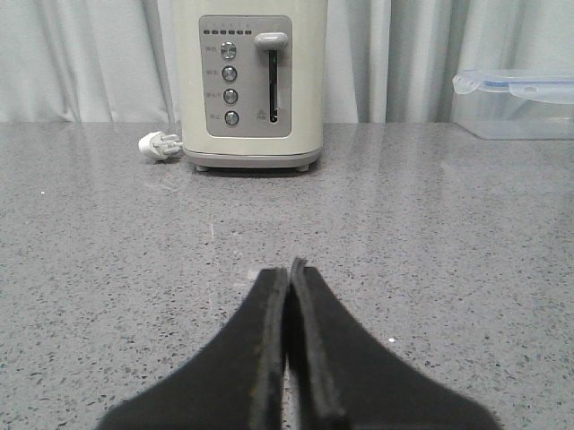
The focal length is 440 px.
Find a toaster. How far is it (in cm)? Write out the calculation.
Position in the image: (246, 85)
Endpoints: (178, 82), (322, 87)
Span in the image = √((322 − 178)² + (87 − 82)²) = 144 px
Real span ≈ 13.8 cm
Distance = focal length × real span / span in the image = 440 × 13.8 / 144 = 42.2 cm
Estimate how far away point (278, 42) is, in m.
0.376
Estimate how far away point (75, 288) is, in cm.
27.4
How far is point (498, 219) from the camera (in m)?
0.363
